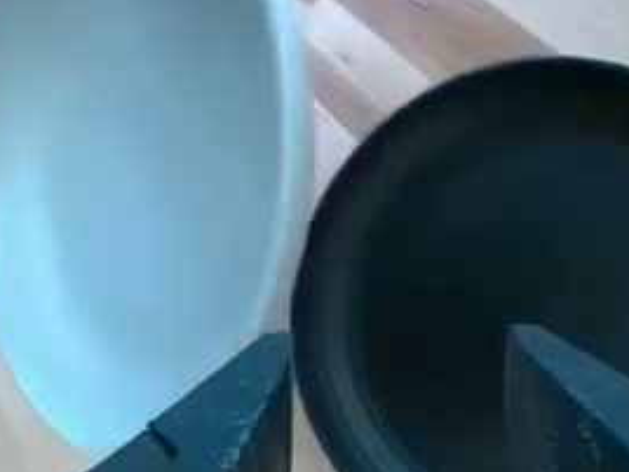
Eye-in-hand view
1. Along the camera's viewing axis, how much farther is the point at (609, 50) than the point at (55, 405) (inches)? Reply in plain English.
The point at (609, 50) sits deeper in the scene than the point at (55, 405), by 1.9 inches.
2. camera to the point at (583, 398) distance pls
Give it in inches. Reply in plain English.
The image puts the point at (583, 398) at a depth of 3.2 inches.
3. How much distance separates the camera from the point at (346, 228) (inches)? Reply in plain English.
In camera coordinates, the point at (346, 228) has a depth of 13.4 inches.
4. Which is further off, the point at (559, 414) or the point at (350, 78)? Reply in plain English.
Seen from the camera, of the point at (559, 414) and the point at (350, 78) the further one is the point at (350, 78).
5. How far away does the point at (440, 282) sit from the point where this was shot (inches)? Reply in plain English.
In this image, the depth of the point at (440, 282) is roughly 12.8 inches.
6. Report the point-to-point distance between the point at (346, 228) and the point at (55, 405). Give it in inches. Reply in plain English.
Measured point to point, the point at (346, 228) and the point at (55, 405) are 5.6 inches apart.
